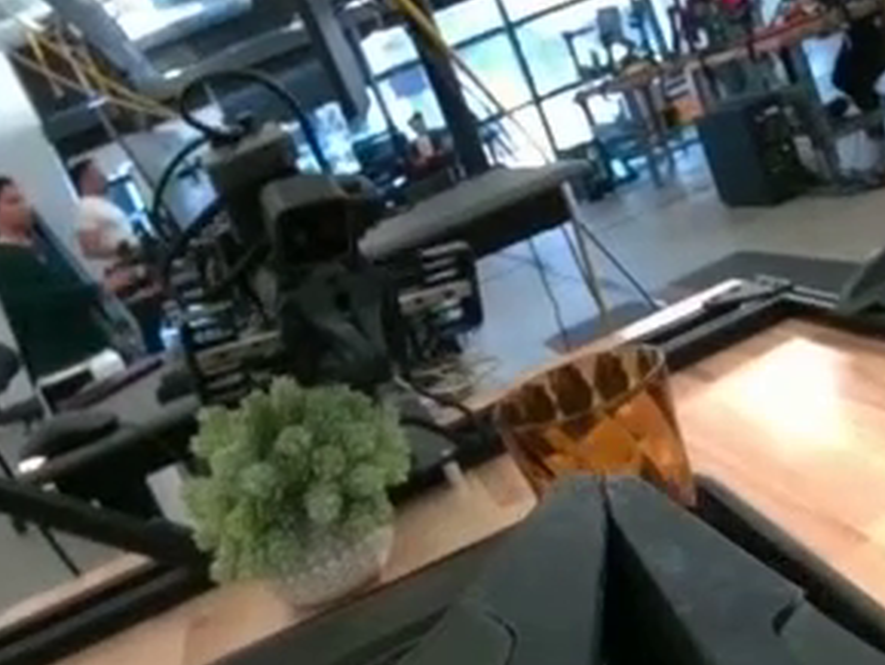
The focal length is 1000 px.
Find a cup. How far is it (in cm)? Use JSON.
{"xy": [586, 421], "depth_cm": 46.6}
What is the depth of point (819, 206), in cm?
462.9
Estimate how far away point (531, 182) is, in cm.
123.2
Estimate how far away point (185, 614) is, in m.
0.719
